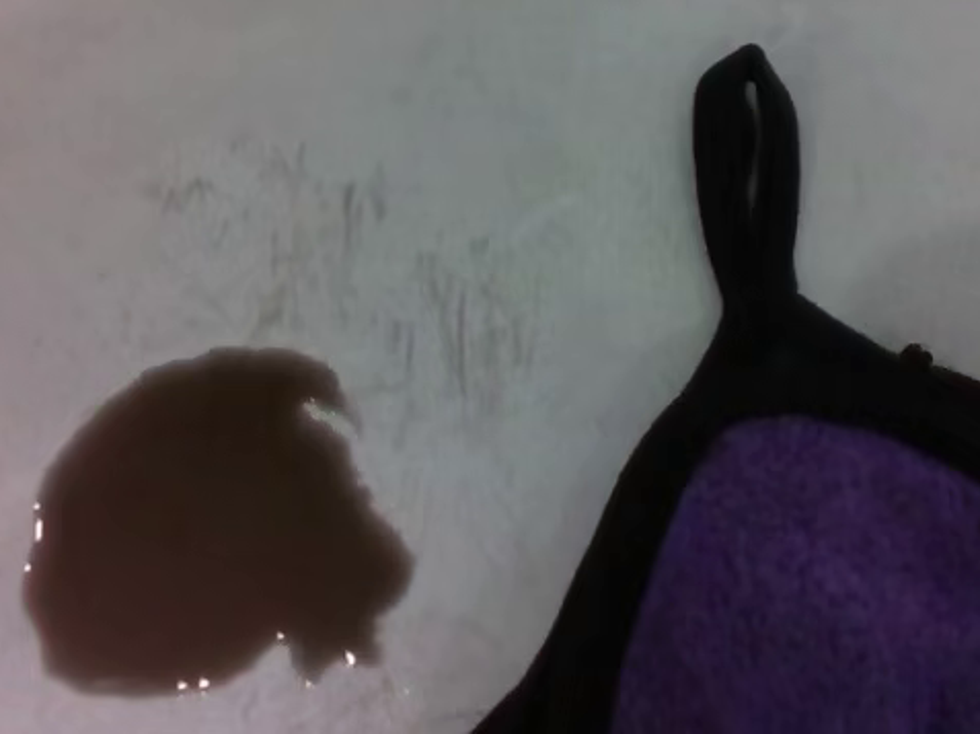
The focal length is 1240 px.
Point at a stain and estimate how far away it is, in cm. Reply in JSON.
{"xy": [210, 529], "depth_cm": 19.4}
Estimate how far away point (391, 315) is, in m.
0.205
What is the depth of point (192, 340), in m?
0.204
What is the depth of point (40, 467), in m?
0.197
